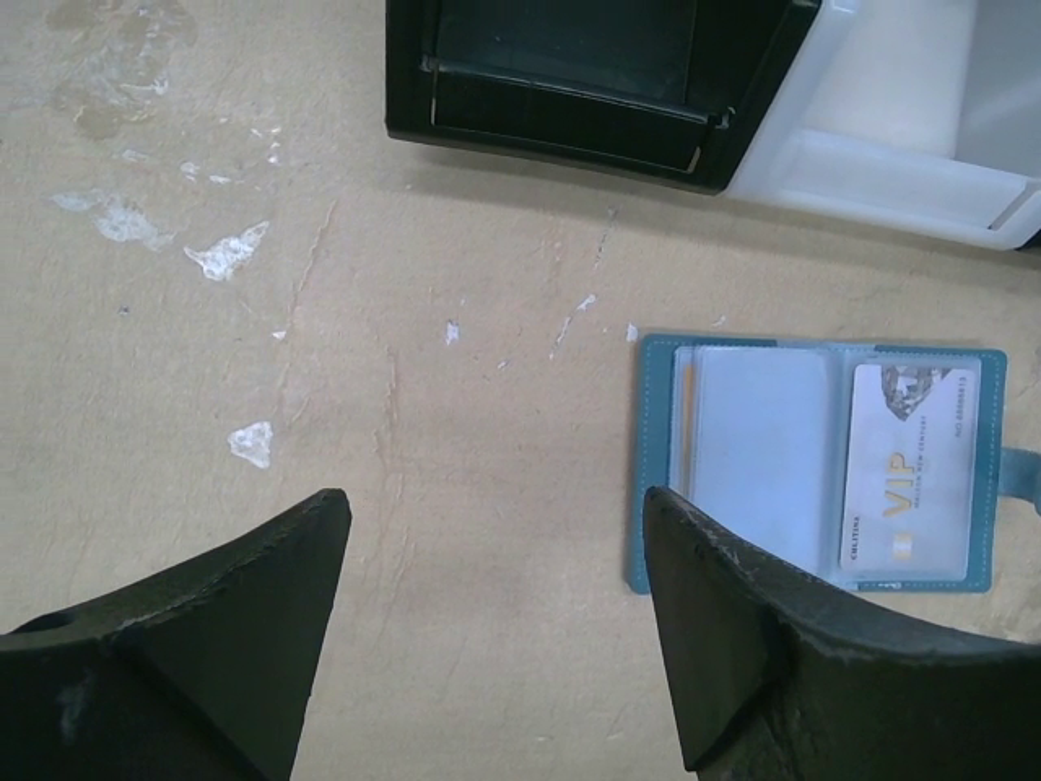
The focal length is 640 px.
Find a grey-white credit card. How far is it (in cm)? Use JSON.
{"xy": [916, 410], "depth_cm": 25.9}
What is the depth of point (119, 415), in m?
0.229
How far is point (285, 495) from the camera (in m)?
0.239
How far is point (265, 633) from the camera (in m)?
0.099
